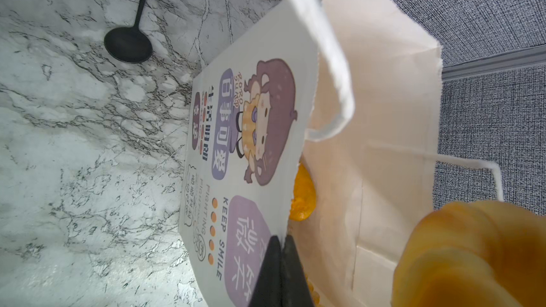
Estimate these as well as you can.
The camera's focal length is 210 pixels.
| Euclidean distance to the black spoon at pixel x=129, y=44 from fingertips | 11.5 inches |
